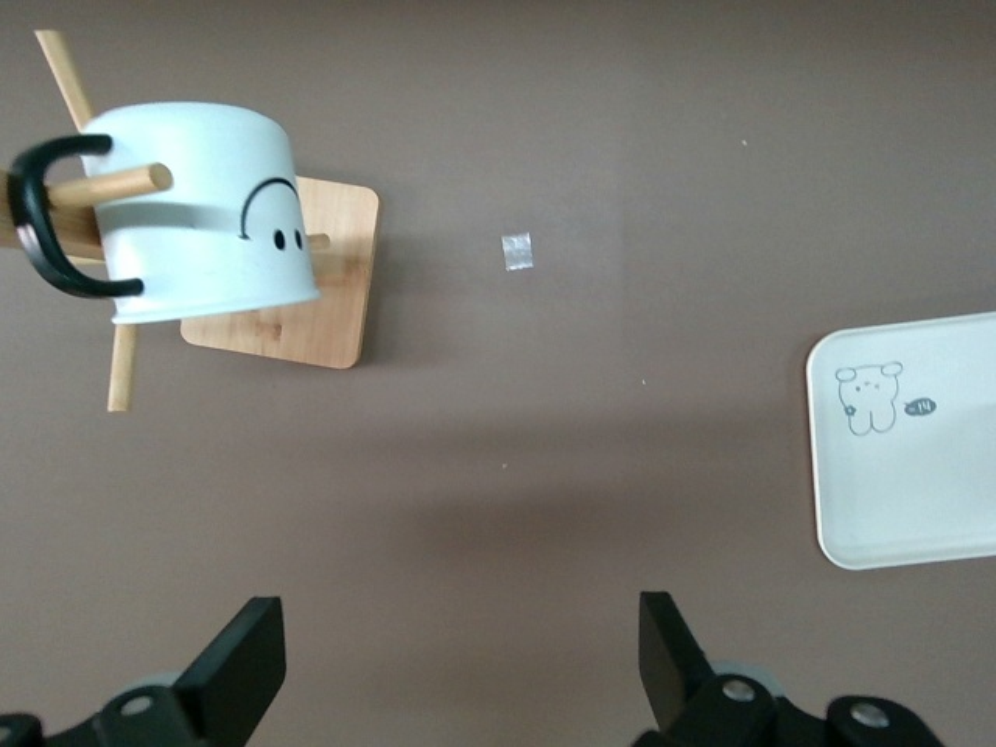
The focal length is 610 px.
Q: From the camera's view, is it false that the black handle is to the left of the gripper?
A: no
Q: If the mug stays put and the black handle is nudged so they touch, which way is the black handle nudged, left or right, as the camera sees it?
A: right
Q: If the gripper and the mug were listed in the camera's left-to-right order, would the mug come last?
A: no
